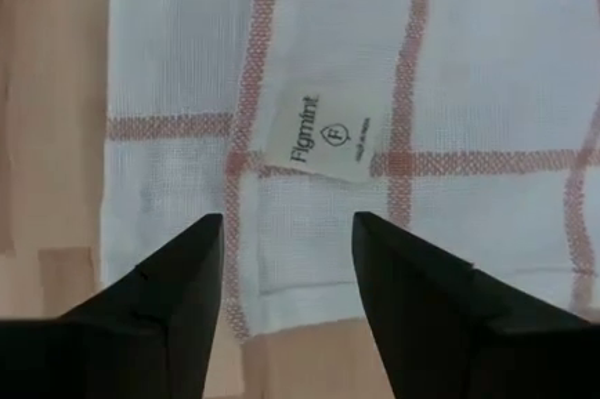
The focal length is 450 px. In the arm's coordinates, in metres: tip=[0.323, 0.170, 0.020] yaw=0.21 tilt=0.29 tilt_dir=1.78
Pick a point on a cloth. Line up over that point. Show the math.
Cloth: pixel (502, 11)
Where the gripper would land: (286, 217)
Gap right in the image ≈ 0.067 m
Gap up in the image ≈ 0.062 m
Image right, in the arm's axes = (cos(yaw), sin(yaw)) = (cos(0.21), sin(0.21)) = (0.978, 0.208)
Image up, in the arm's axes = (-sin(yaw), cos(yaw)) = (-0.208, 0.978)
Move = gap right × image right + gap up × image up = 0.067 × (0.978, 0.208) + 0.062 × (-0.208, 0.978) = (0.053, 0.075) m
New position = tip + move = (0.323, 0.170) + (0.053, 0.075) = (0.376, 0.245) m
Length of the move = √(0.053² + 0.075²) = 0.092 m
Lined up before the move (within 0.02 m)? 0.092 ≥ 0.02, so no
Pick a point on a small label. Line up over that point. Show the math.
Small label: pixel (329, 113)
Where the gripper would land: (286, 217)
Gap right in the image ≈ 0.014 m
Gap up in the image ≈ 0.031 m
Image right, in the arm's axes = (cos(yaw), sin(yaw)) = (cos(0.21), sin(0.21)) = (0.978, 0.208)
Image up, in the arm's axes = (-sin(yaw), cos(yaw)) = (-0.208, 0.978)
Move = gap right × image right + gap up × image up = 0.014 × (0.978, 0.208) + 0.031 × (-0.208, 0.978) = (0.007, 0.033) m
New position = tip + move = (0.323, 0.170) + (0.007, 0.033) = (0.330, 0.203) m
Length of the move = √(0.007² + 0.033²) = 0.034 m
Lined up before the move (within 0.02 m)? 0.034 ≥ 0.02, so no
